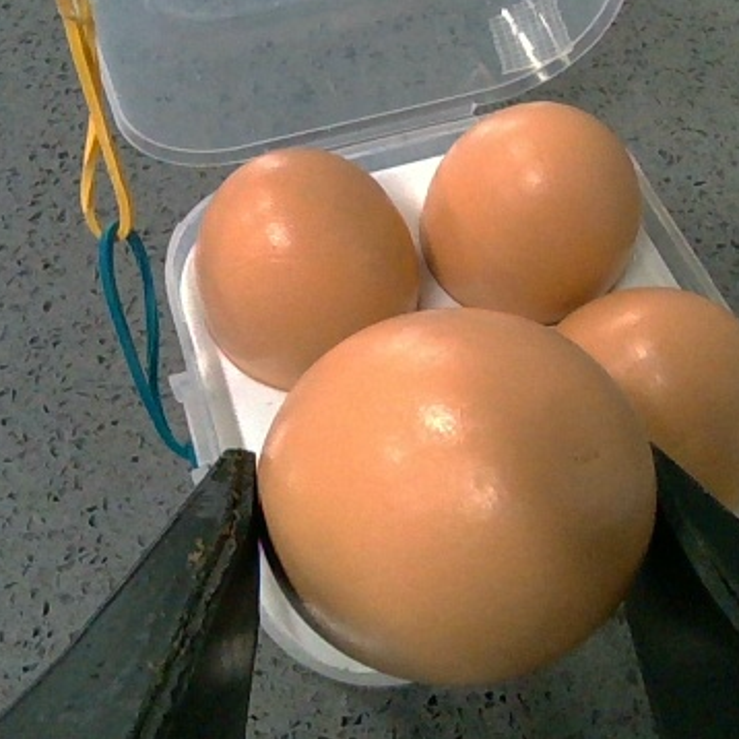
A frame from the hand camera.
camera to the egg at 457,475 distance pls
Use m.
0.076
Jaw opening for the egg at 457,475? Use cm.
4.0
